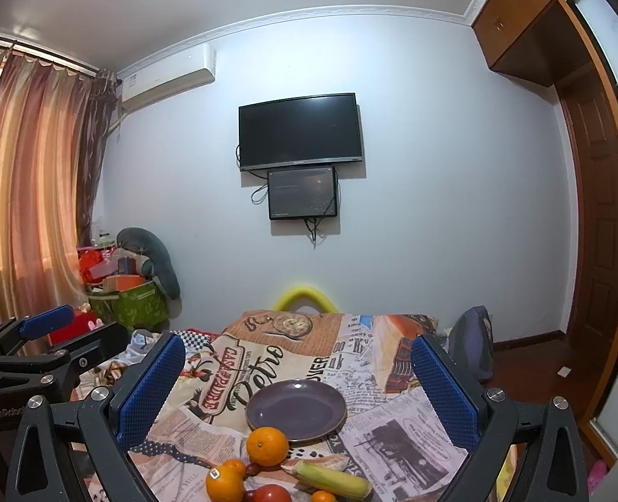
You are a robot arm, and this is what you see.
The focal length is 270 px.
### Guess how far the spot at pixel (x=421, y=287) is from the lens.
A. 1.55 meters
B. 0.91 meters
A.

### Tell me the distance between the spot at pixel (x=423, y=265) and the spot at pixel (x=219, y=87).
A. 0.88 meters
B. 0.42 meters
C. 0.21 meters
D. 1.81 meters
D.

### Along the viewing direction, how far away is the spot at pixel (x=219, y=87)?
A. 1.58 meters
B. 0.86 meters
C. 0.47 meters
A.

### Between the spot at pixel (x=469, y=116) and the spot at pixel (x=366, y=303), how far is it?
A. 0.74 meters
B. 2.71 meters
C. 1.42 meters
C.

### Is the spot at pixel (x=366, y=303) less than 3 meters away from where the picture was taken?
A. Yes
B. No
A.

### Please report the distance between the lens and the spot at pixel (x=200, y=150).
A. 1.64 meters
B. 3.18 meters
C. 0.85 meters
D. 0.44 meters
A.

